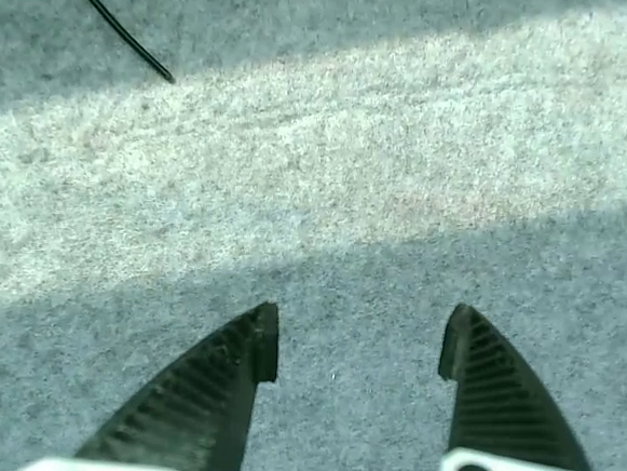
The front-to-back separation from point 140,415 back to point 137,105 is 13 cm.
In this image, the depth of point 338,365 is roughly 23 cm.
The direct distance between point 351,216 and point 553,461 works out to 15 cm.
